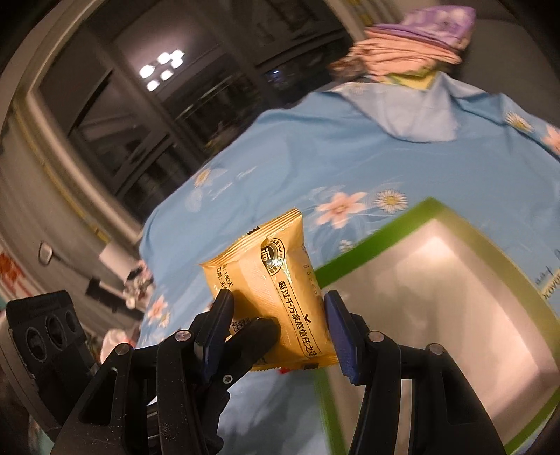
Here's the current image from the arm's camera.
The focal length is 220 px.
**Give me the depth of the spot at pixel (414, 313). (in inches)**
It's 7.7 inches away.

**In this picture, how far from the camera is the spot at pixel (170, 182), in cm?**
Looks like 124.2 centimetres.

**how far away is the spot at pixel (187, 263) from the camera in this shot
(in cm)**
It's 67.1 centimetres away.

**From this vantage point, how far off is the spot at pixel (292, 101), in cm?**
Roughly 109.0 centimetres.

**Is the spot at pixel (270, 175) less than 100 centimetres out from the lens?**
yes

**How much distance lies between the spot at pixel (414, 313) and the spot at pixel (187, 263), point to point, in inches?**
My estimate is 25.9 inches.

